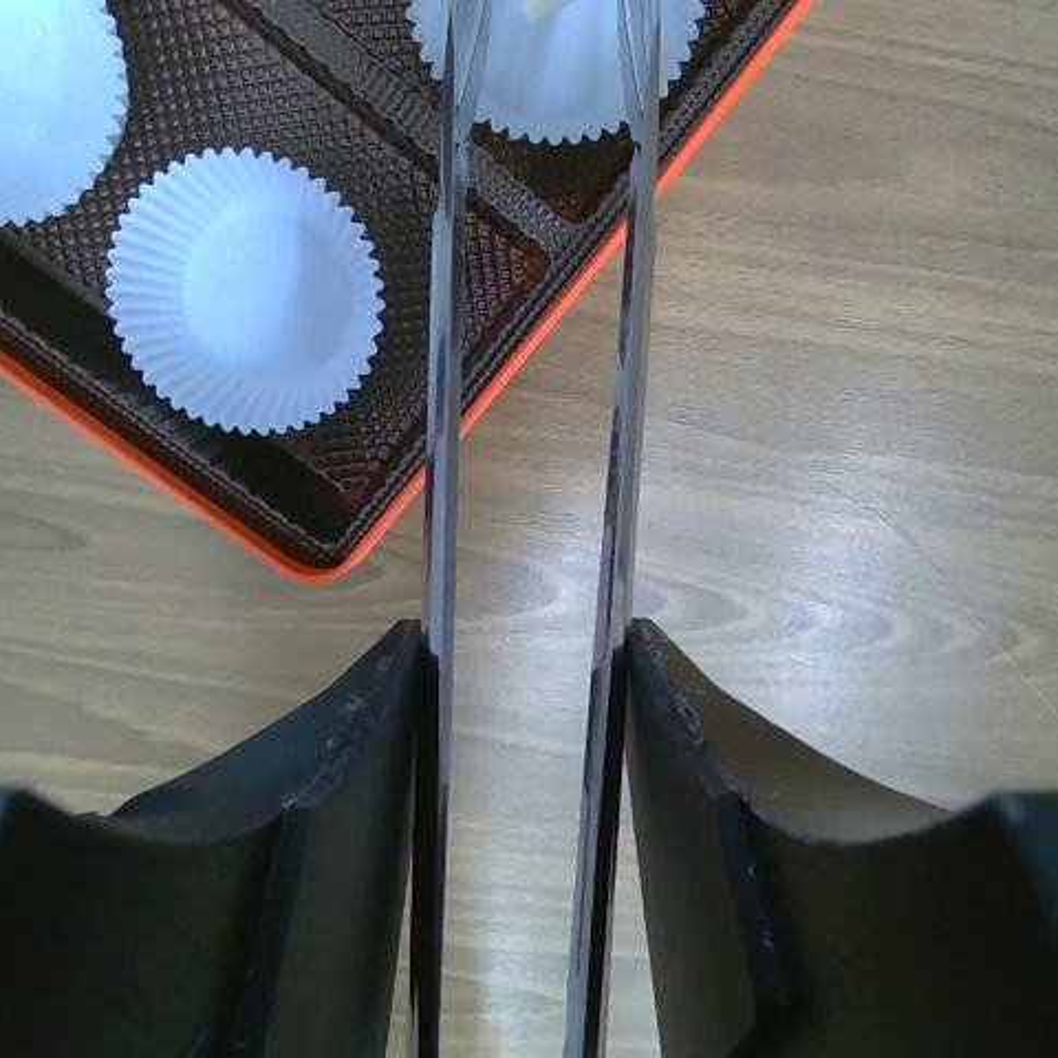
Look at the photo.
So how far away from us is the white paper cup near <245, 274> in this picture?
22.1 centimetres

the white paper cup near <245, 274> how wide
7.1 centimetres

